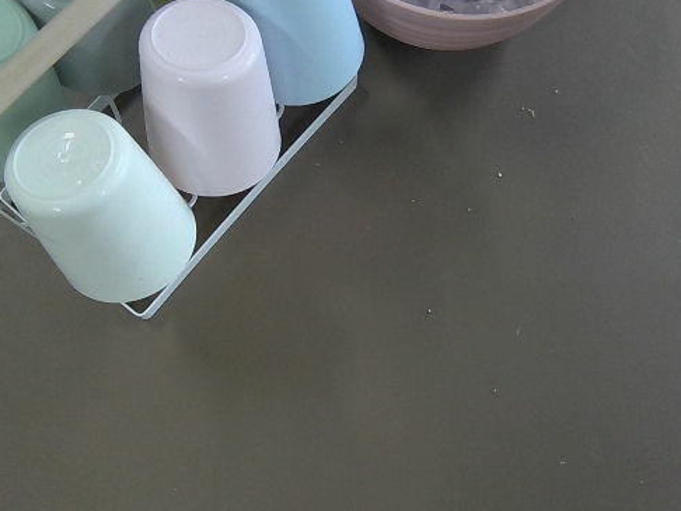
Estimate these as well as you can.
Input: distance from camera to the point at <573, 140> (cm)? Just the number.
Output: 47.0
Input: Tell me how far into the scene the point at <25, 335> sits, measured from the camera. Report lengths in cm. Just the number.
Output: 42.4
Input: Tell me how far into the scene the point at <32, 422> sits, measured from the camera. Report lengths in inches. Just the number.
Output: 16.2
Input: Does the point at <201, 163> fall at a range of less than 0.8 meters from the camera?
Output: Yes
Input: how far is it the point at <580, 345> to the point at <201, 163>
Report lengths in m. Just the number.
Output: 0.273
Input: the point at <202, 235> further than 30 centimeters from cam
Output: Yes
